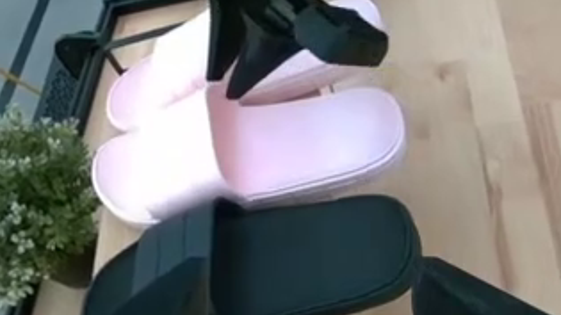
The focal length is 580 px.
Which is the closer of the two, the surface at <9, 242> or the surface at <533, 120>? The closer one is the surface at <9, 242>.
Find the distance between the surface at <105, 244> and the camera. 51.1 cm from the camera.
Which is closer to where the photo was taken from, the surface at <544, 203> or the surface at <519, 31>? Going with the surface at <544, 203>.
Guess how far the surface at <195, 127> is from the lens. Roughly 42.5 cm from the viewpoint.
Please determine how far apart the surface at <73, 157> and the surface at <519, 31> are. About 50.1 cm, straight-line.
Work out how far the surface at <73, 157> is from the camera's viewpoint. The camera is 52.0 cm from the surface at <73, 157>.
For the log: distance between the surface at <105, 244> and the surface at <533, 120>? That's roughly 43.8 cm.
